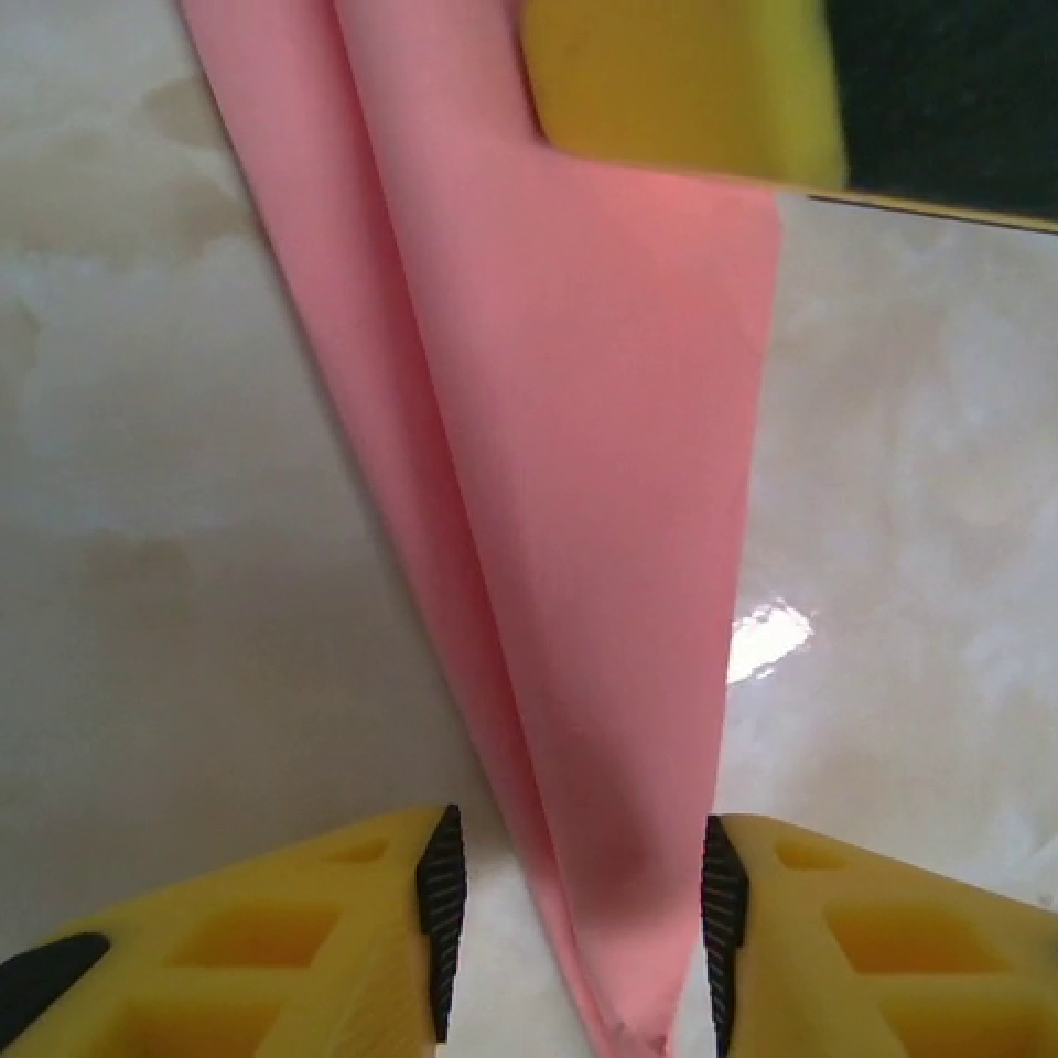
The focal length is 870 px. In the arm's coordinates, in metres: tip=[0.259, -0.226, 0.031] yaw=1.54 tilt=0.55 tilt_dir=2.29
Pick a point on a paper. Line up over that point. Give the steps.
Paper: at (571, 508)
Going straight down, the gripper lands at: (530, 796)
Gap right in the image ≈ 0.005 m
Gap up in the image ≈ 0.036 m
Image right, in the arm's axes = (cos(yaw), sin(yaw)) = (cos(1.54), sin(1.54)) = (0.031, 1.000)
Image up, in the arm's axes = (-sin(yaw), cos(yaw)) = (-1.000, 0.031)
Move = gap right × image right + gap up × image up = 0.005 × (0.031, 1.000) + 0.036 × (-1.000, 0.031) = (-0.036, 0.006) m
Goal = tip + move = (0.259, -0.226) + (-0.036, 0.006) = (0.223, -0.220) m
Distance to move = √((-0.036)² + 0.006²) = 0.036 m
Lined up already (within 0.02 m)? 0.036 ≥ 0.02, so no
